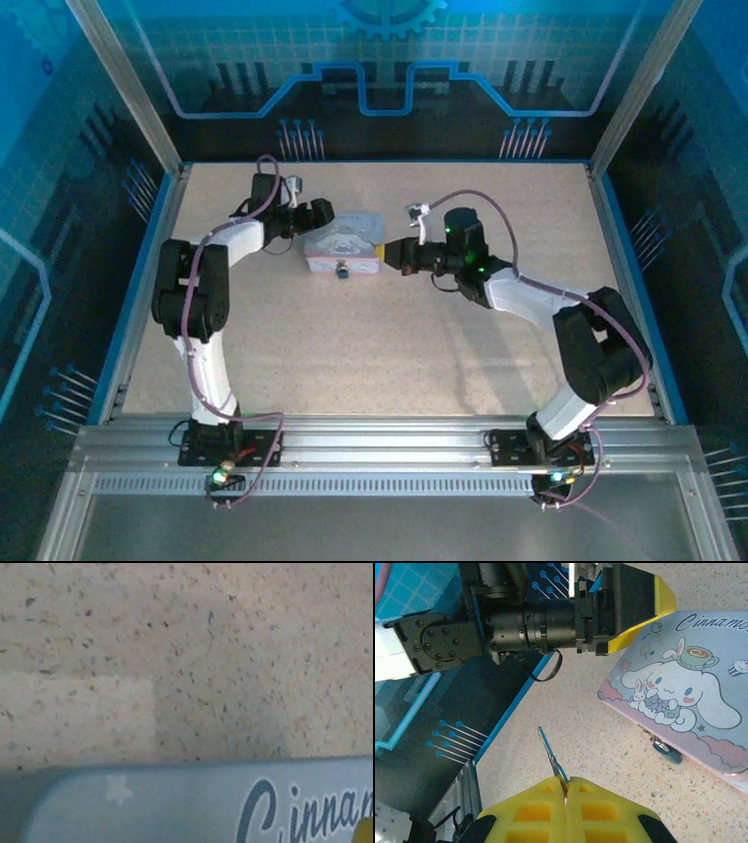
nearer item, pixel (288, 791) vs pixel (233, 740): Pixel (288, 791).
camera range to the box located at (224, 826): 11 cm.
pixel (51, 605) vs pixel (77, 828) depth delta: 8 cm.
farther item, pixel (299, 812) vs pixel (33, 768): Pixel (33, 768).
